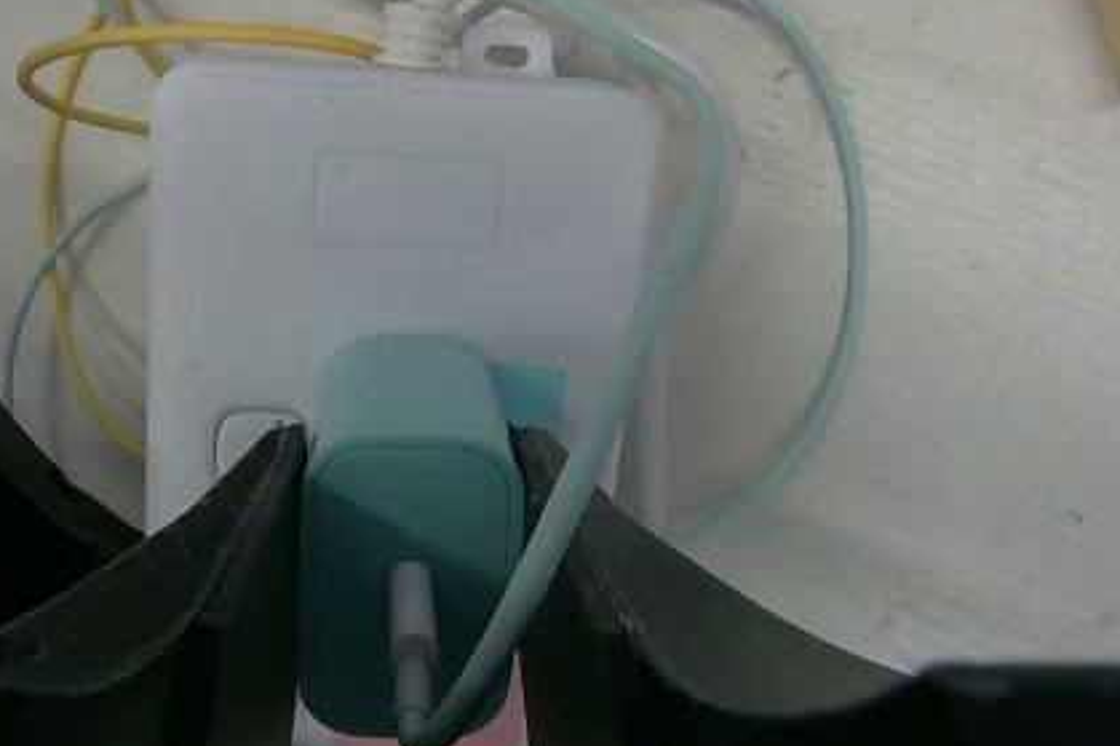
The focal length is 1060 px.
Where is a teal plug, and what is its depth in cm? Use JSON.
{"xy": [412, 479], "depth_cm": 12.5}
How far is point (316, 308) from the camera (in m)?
0.160
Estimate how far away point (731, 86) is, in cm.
22.2
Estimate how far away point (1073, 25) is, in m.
0.204
